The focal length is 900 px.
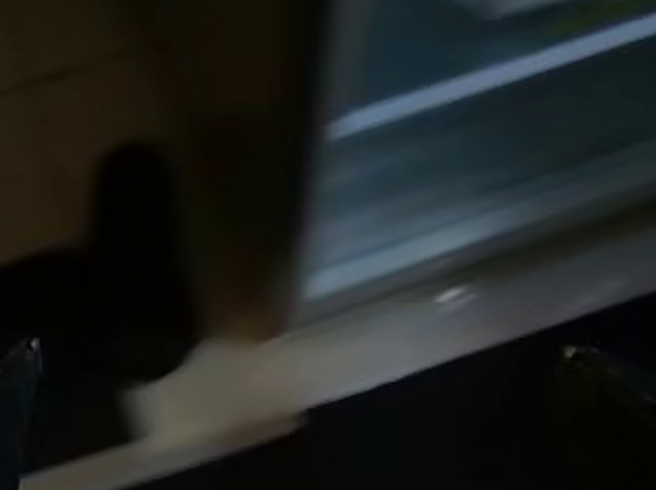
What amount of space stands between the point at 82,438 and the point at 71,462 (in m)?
0.020

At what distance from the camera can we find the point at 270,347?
2.372ft

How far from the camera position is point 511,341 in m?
0.751

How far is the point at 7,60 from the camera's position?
822 millimetres

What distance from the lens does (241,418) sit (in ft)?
2.289

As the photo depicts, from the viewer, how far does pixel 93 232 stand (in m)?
0.739

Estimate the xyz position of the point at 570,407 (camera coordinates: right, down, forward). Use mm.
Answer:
(29, 19, 110)

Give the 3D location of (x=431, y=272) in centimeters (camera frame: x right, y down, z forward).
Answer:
(8.2, 2.2, 73.3)

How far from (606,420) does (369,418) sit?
2.033 ft

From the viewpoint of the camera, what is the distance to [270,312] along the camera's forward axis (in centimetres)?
67.8

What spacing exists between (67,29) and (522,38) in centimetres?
48.5

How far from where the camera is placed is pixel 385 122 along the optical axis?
49.4 cm

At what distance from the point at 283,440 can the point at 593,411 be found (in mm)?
609

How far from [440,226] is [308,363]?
0.151 metres

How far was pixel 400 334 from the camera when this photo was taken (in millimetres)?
739

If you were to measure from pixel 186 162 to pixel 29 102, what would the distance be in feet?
0.532

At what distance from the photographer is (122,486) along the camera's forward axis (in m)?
0.668

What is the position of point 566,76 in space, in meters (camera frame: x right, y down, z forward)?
(0.140, -0.100, 0.554)
